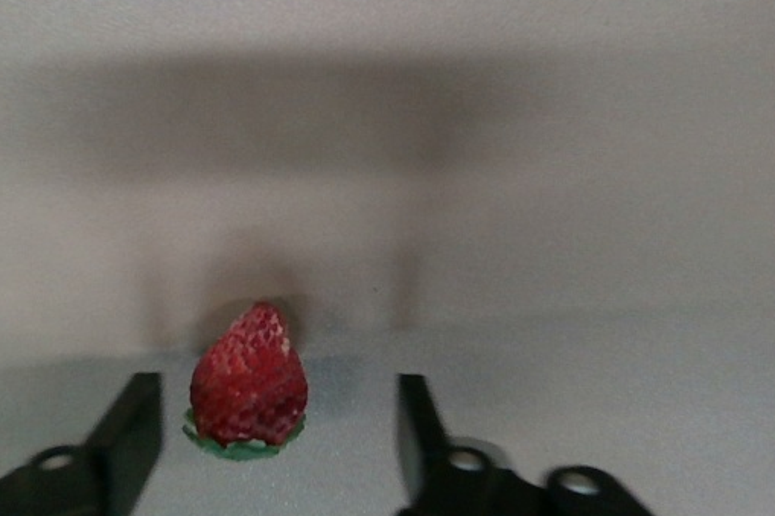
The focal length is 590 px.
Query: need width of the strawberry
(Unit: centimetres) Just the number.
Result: 2.7
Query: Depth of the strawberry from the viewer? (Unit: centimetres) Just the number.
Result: 13.7
